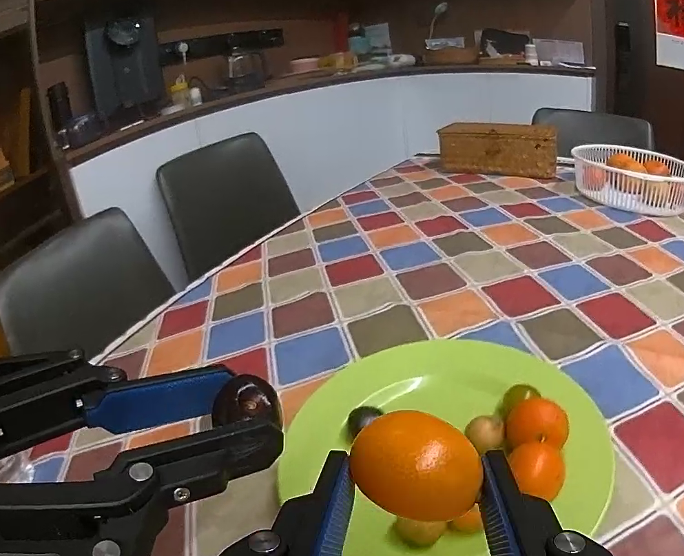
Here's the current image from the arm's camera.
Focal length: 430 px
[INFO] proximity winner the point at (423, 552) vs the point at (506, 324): point at (423, 552)
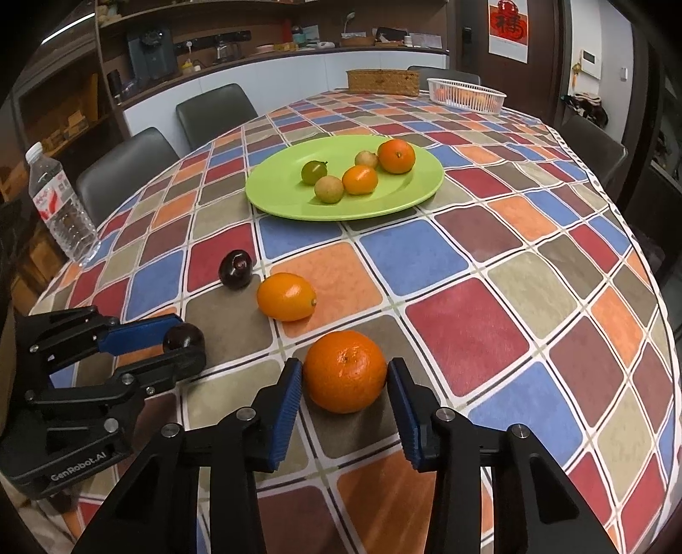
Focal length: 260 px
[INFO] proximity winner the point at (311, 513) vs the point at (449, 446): point at (449, 446)
